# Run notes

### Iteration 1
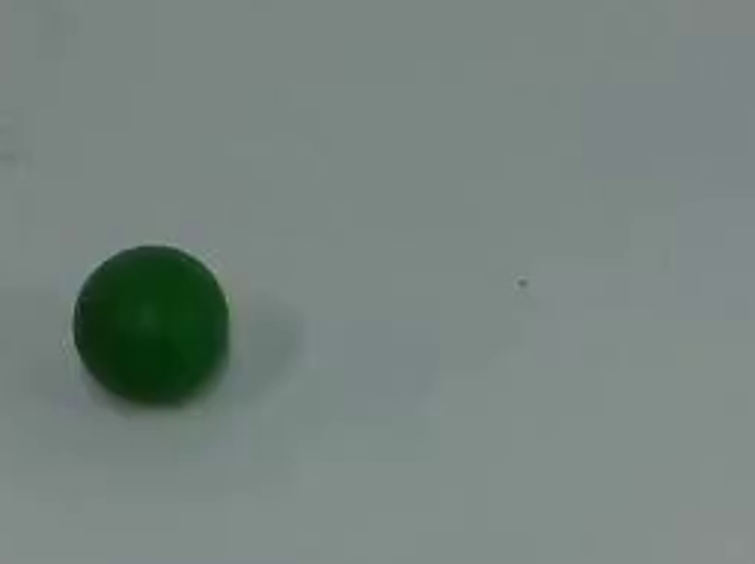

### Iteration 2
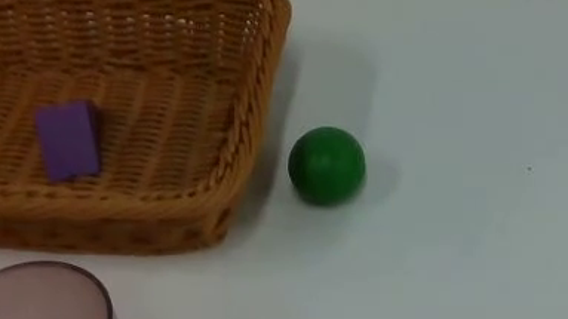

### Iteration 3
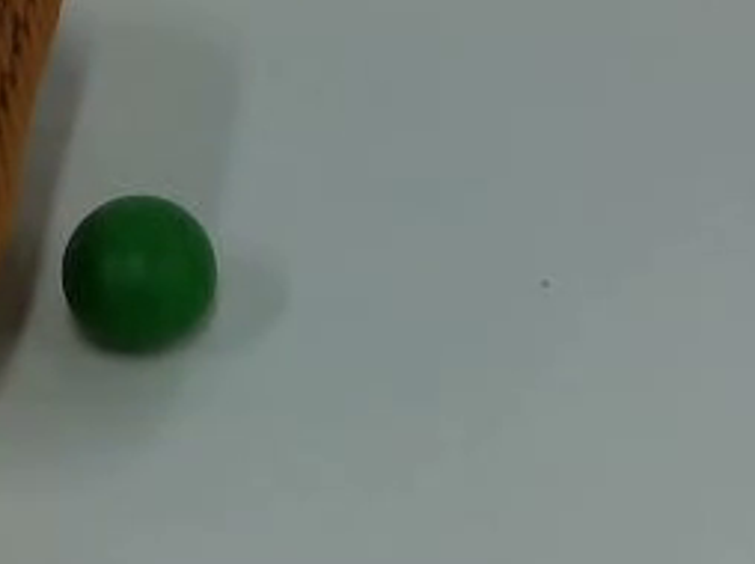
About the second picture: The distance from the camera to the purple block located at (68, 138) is 20.3 inches.
